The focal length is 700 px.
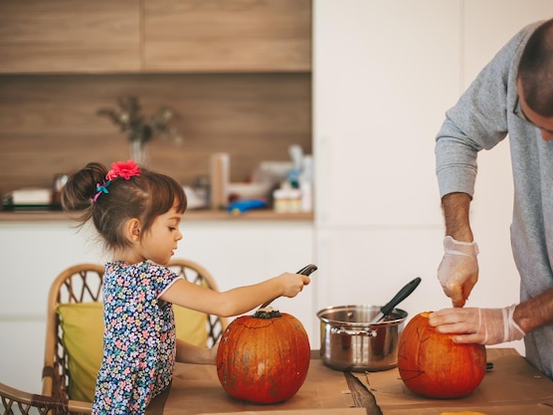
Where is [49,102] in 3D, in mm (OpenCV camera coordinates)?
(-1159, -538, 3592)

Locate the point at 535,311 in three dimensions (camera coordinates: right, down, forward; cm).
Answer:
(51, 20, 136)

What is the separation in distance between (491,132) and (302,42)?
180 cm

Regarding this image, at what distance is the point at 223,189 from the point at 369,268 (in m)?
0.77

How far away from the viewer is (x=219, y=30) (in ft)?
10.5

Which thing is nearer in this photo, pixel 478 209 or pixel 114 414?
pixel 114 414

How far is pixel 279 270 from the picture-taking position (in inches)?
121

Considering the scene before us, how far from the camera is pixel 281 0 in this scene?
3211 millimetres

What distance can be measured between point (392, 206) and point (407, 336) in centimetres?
171

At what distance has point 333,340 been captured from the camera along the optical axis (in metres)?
1.41

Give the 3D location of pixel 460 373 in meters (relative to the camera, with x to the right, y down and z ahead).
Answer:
(0.33, 0.30, 1.25)

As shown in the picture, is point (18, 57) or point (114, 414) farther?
point (18, 57)

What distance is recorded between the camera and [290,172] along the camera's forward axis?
331 cm

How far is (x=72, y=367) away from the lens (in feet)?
6.26

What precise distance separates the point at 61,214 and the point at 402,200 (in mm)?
1485

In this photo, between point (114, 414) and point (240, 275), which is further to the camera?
point (240, 275)

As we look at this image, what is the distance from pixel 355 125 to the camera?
2978 mm

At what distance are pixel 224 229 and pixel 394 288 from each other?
782 millimetres

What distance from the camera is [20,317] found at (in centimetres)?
310

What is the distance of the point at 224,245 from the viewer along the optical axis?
3.07 meters

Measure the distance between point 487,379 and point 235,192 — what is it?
6.94ft
